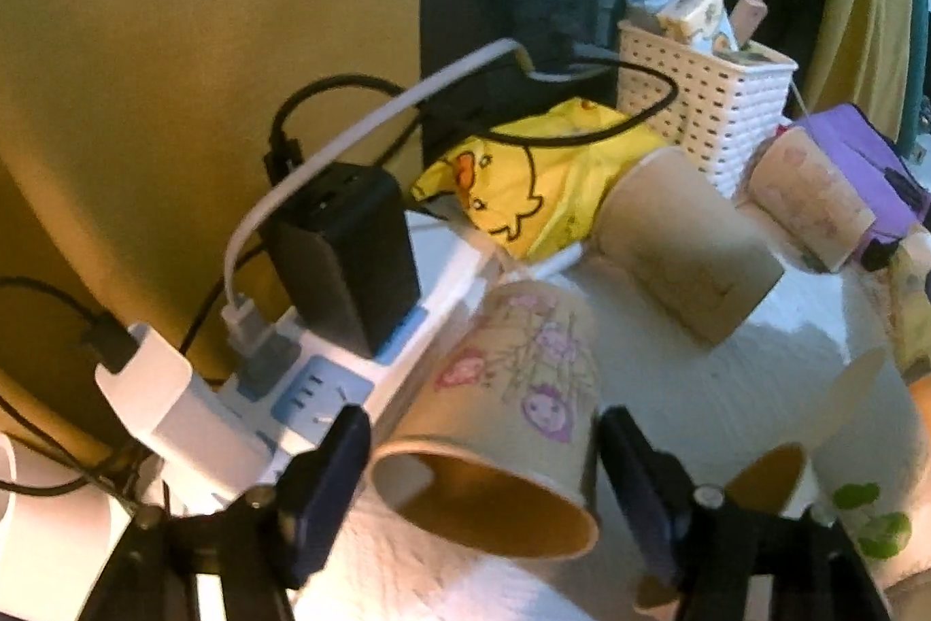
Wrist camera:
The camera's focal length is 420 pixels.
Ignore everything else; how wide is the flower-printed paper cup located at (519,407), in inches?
Around 2.1 inches
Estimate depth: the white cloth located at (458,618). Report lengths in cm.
Around 11.6 centimeters
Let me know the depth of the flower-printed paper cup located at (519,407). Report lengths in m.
Around 0.101 meters
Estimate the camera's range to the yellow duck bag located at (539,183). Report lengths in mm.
Around 173 millimeters
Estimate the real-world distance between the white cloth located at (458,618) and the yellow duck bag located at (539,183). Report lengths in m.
Around 0.175 meters
